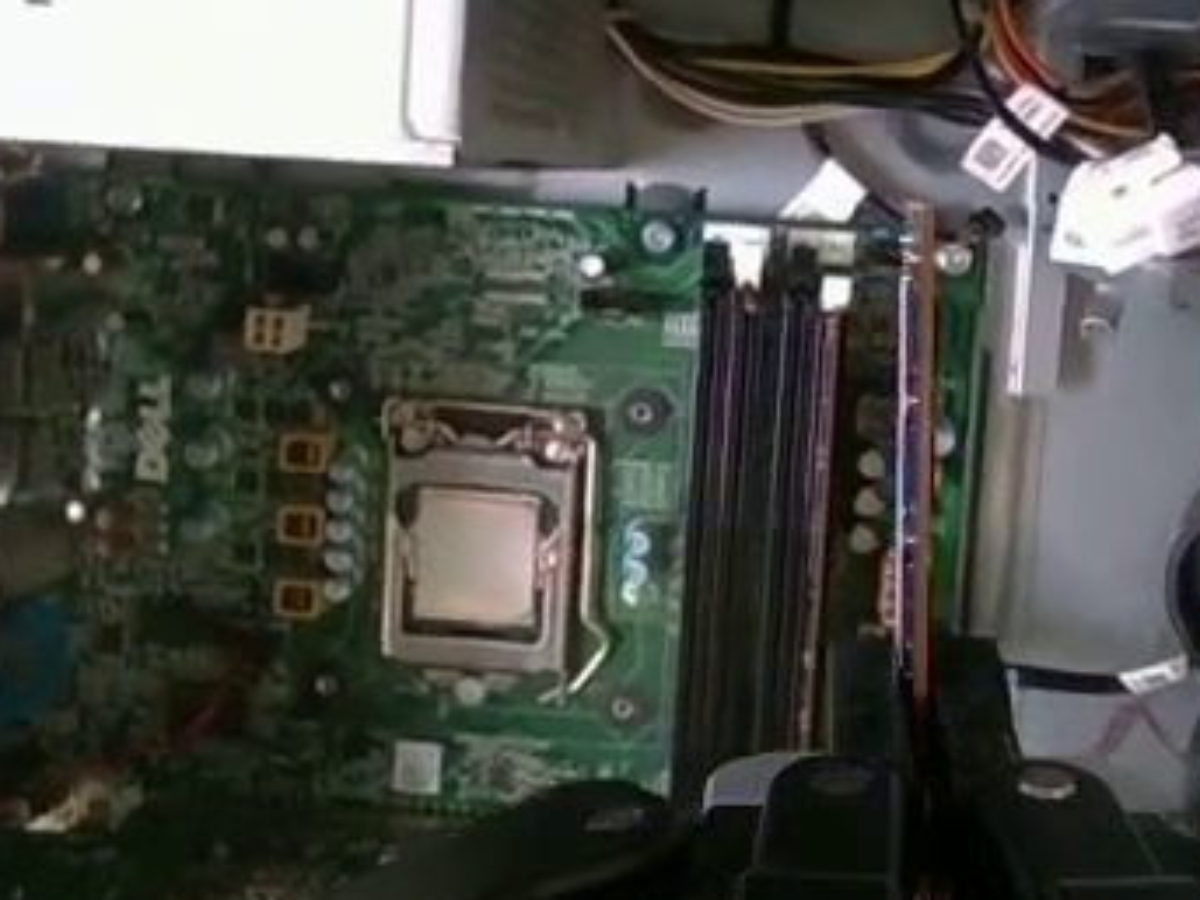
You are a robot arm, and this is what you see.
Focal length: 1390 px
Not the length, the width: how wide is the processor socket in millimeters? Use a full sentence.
Measured across, the processor socket comes to 51mm.
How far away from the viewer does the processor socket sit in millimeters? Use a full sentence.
In this image, the depth of the processor socket is roughly 340mm.
